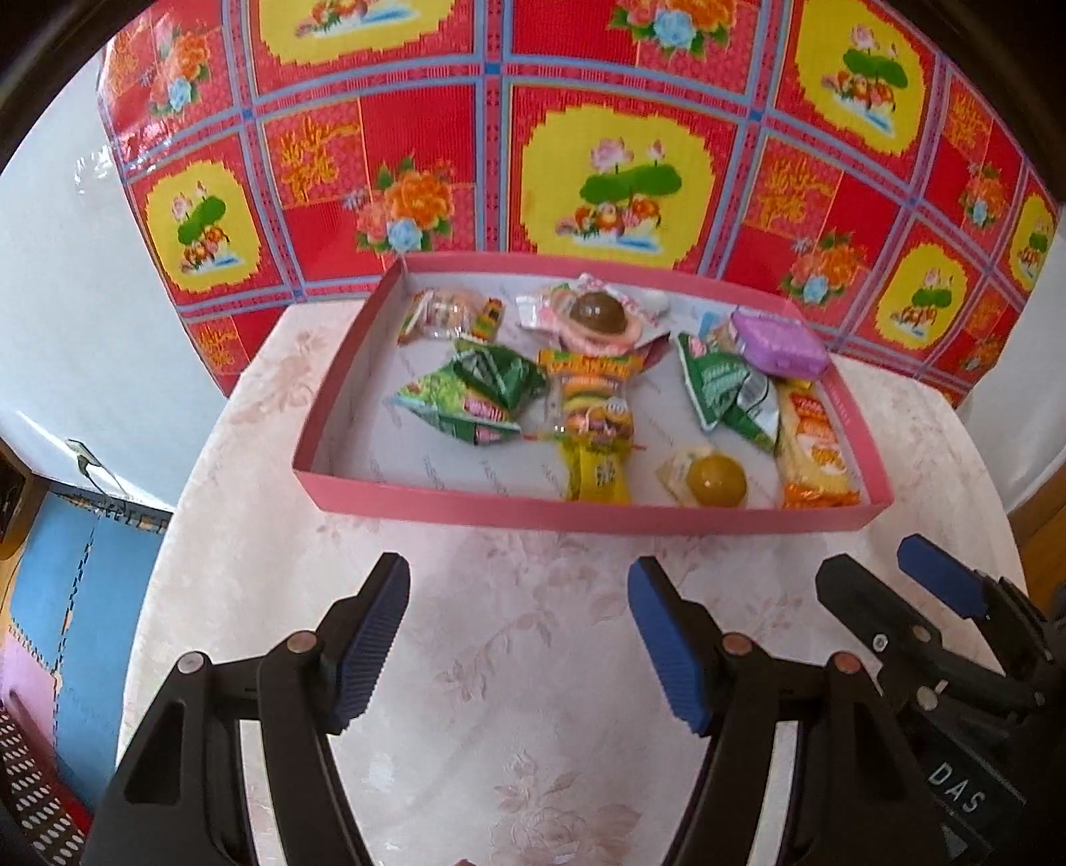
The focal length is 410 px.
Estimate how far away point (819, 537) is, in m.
0.160
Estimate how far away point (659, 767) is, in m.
0.107
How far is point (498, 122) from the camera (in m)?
0.165
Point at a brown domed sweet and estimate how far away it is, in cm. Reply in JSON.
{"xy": [597, 311], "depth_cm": 18.7}
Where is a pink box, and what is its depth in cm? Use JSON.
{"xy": [368, 458], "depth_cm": 17.9}
